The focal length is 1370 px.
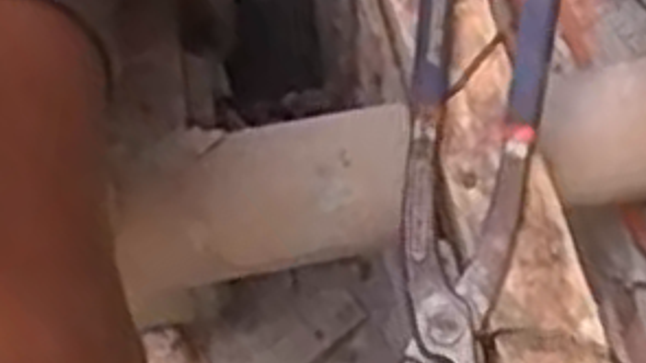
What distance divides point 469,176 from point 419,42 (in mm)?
52

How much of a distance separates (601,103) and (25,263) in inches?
14.39

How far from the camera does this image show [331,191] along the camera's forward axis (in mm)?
555

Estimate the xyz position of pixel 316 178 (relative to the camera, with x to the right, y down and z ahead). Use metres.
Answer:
(-0.002, -0.001, 0.557)

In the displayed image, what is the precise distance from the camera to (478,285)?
0.468 metres

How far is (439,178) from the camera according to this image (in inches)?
19.35

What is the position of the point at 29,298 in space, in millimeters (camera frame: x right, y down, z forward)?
(-48, 19, 234)

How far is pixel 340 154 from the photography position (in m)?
0.553

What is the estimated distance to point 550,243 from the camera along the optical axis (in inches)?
18.83

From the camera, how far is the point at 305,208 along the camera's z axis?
55.9cm

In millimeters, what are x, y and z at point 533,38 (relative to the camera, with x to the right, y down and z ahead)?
(78, -53, 500)

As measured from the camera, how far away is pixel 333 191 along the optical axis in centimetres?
55.5

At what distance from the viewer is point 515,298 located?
471 millimetres

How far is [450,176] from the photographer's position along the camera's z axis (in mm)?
491

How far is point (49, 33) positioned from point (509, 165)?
9.31 inches
